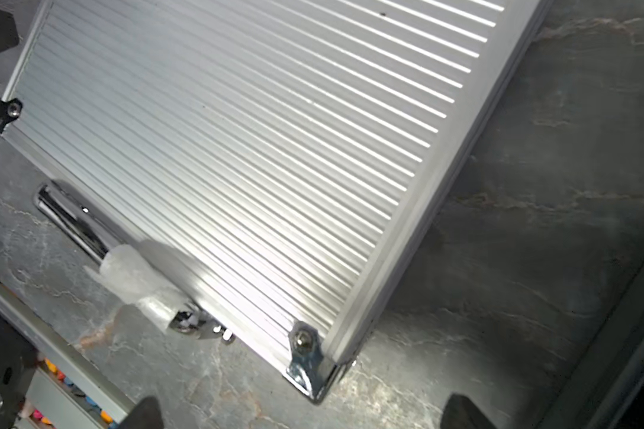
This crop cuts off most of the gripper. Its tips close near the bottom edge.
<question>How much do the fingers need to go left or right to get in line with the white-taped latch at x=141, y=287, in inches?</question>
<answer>2 inches left or so.</answer>
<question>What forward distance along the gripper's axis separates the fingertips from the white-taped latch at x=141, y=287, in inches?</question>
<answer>Roughly 2 inches.</answer>
